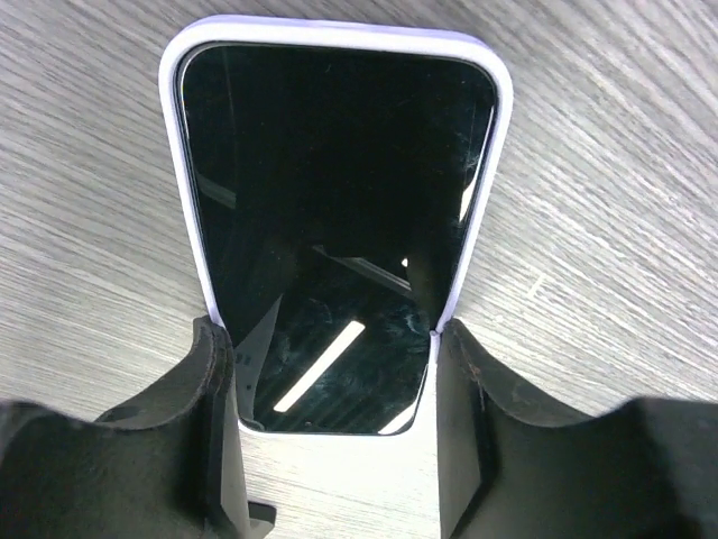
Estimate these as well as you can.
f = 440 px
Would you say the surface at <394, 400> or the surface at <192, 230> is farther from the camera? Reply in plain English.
It would be the surface at <394, 400>.

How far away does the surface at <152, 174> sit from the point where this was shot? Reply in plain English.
About 11.7 cm.

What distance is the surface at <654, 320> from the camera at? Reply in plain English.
Approximately 15.6 cm.

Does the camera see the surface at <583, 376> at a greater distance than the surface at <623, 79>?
yes

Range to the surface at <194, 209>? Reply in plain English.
11.4 cm from the camera.

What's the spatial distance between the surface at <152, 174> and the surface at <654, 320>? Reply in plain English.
Roughly 17.1 cm.

